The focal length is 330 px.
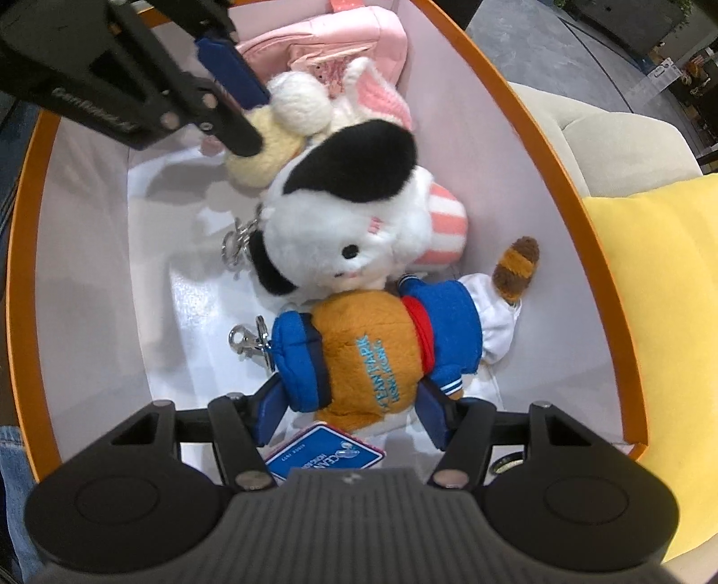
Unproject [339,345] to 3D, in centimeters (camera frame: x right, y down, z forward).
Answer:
(-0.7, 1.7, 14.5)

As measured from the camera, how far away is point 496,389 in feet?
0.67

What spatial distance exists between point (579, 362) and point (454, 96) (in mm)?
164

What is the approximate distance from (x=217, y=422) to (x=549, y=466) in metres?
0.08

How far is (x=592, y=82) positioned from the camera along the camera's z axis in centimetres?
109.7

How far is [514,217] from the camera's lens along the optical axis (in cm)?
15.8

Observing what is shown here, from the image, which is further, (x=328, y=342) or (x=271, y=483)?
(x=328, y=342)

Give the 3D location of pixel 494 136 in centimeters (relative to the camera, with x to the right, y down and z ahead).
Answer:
(7.4, -9.2, 15.3)

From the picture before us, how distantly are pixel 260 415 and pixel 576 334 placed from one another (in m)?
0.14

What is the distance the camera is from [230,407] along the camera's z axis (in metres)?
0.09

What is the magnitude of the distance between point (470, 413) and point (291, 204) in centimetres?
11.4

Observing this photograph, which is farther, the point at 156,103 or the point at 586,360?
the point at 586,360

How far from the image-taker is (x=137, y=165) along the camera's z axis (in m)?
0.21

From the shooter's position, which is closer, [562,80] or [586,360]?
[586,360]

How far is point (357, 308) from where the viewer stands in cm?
15.0

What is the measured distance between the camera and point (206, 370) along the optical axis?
186 millimetres

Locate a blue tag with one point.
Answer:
(326, 452)

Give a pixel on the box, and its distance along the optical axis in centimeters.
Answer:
(578, 202), 12.0 centimeters

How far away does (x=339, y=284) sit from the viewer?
15.6cm
